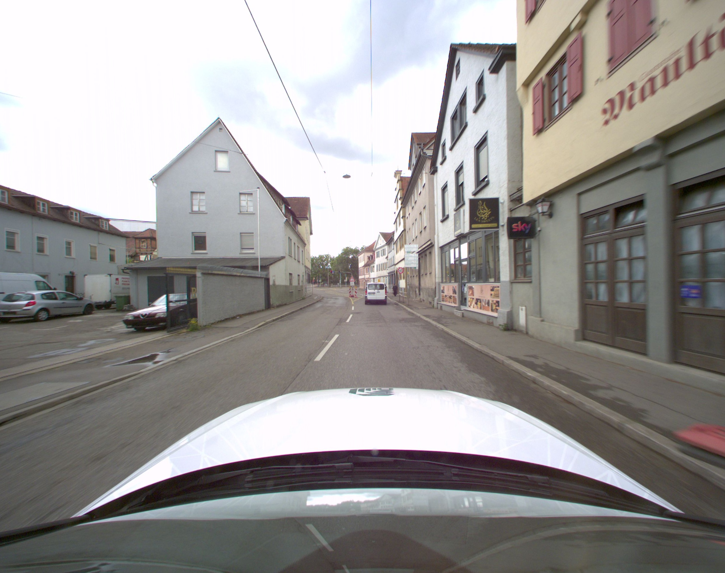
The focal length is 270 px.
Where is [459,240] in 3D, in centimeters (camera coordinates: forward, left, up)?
(1307, -445, 209)

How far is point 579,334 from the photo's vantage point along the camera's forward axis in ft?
18.7

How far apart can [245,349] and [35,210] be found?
2565 cm

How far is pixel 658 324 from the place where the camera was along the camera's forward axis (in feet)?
13.7

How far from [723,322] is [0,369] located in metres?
12.2

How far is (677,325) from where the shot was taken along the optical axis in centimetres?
394

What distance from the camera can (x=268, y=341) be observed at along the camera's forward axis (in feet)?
26.7

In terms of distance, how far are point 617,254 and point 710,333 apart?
6.03ft

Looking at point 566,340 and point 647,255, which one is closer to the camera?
point 647,255

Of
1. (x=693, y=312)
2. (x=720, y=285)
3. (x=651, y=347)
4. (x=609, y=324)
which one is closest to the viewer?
(x=720, y=285)

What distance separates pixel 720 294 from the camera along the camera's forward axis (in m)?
3.45

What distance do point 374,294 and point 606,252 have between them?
17.5 metres

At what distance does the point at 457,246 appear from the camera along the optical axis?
13.4 meters

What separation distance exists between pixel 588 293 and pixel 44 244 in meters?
32.9

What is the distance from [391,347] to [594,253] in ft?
15.4

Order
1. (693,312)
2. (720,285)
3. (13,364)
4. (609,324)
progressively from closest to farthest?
(720,285), (693,312), (609,324), (13,364)

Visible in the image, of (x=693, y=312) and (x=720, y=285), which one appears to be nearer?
(x=720, y=285)

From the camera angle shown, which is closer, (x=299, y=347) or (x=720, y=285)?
(x=720, y=285)

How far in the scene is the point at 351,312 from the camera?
635 inches

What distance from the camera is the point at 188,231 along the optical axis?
2141 cm

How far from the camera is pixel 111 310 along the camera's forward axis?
61.8ft

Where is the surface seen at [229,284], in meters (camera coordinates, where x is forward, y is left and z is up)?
(12.85, 6.55, 0.03)

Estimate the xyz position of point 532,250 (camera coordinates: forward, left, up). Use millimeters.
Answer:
(7108, -4333, 881)
